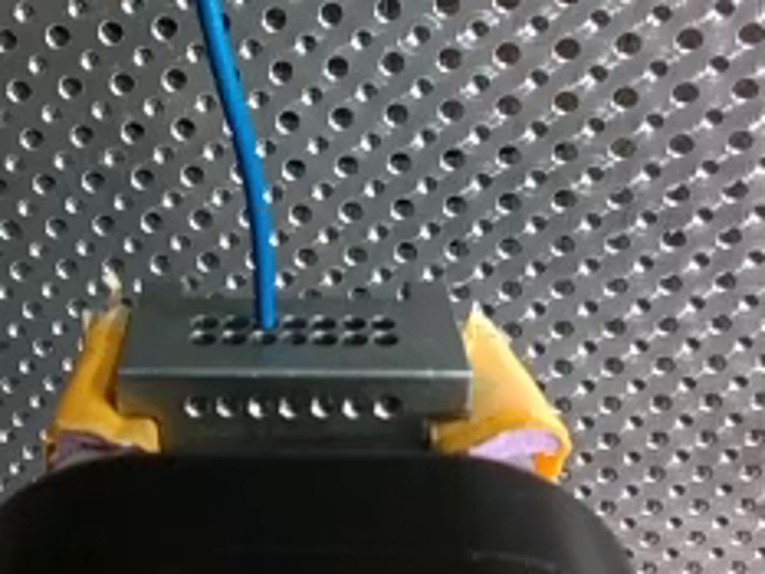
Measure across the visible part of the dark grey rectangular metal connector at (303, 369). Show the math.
Real size: about 4.2 cm
Edge pixels: (119, 369), (467, 369)
Size in pixels = 467 - 119 = 348 px
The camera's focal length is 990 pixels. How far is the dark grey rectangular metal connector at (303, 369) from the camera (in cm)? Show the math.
Depth = focal length * real size / size in pixels = 990 * 4.2 / 348 = 11.9 cm
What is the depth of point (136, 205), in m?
0.392
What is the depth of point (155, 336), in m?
0.125
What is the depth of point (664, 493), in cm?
44.1
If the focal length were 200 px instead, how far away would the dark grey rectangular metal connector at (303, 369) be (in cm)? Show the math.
Depth = focal length * real size / size in pixels = 200 * 4.2 / 348 = 2.4 cm
